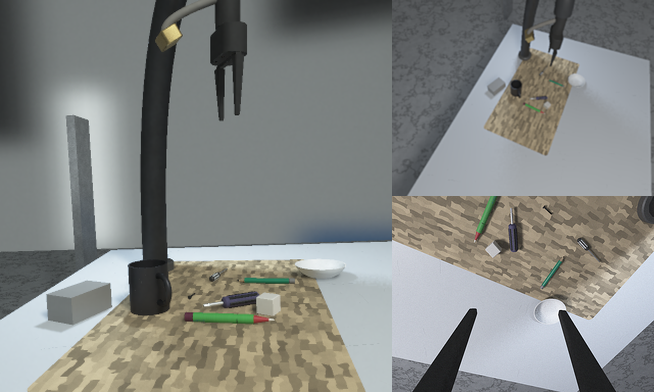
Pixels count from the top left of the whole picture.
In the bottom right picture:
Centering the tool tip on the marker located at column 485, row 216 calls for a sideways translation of 7.9 centimeters to the left.
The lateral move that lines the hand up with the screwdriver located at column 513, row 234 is 1.7 centimeters to the left.
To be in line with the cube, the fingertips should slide 6.6 centimeters to the left.
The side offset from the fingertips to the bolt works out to 6.6 centimeters to the right.
